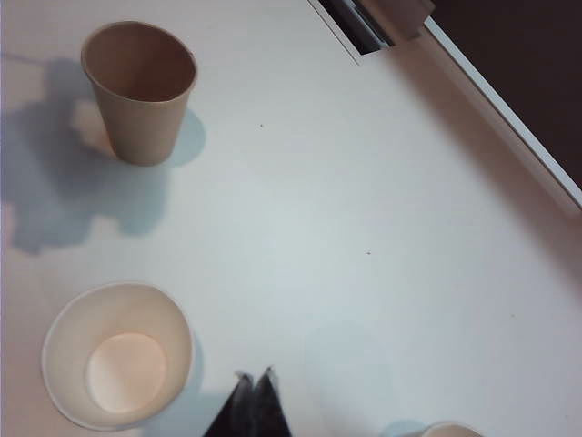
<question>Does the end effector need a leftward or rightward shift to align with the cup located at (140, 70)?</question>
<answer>Left</answer>
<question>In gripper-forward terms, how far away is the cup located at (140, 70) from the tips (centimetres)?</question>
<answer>27.4 cm</answer>
